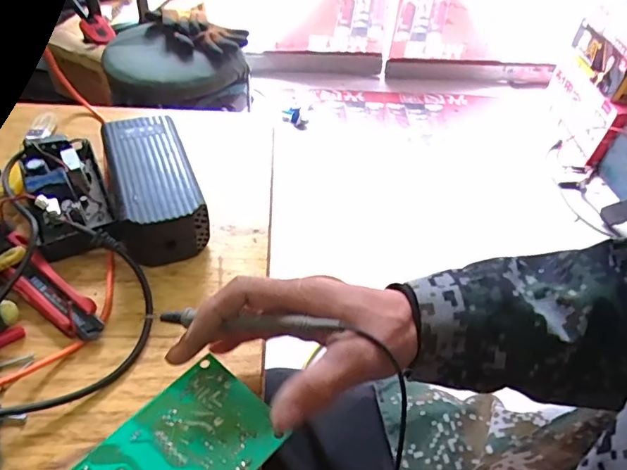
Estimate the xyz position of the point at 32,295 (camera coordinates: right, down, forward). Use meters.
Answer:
(-0.232, 0.050, 0.398)

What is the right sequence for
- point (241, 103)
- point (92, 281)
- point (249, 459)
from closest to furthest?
point (249, 459), point (92, 281), point (241, 103)

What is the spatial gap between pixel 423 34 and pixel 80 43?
1.035 m

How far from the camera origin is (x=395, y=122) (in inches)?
61.50

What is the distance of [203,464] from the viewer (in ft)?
0.940

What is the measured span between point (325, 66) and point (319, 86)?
0.081 meters

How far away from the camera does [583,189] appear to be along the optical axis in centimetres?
140.3

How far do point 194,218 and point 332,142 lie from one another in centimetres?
115.6

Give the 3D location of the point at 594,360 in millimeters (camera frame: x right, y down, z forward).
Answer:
(196, 88, 337)

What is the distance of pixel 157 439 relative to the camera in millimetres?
299

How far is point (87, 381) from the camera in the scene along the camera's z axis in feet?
1.198

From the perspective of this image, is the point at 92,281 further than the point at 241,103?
No

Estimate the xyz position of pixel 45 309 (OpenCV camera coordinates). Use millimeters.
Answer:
(-219, 61, 393)

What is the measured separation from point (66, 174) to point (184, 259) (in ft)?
0.436

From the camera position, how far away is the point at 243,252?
460 millimetres

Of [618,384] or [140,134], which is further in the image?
[140,134]

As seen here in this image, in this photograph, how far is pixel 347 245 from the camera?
71.60 inches

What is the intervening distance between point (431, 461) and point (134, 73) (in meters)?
0.817

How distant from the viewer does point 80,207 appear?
1.456 ft

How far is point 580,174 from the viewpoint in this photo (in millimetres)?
1479

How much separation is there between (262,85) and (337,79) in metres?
0.265

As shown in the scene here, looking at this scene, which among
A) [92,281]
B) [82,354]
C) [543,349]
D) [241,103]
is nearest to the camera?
[543,349]

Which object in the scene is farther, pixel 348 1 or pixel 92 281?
pixel 348 1
